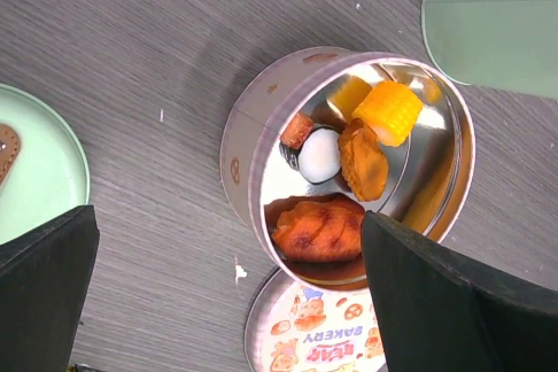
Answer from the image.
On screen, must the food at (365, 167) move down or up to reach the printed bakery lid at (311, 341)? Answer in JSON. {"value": "down"}
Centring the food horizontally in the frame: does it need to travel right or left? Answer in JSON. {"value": "left"}
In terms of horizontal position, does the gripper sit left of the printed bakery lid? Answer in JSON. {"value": true}
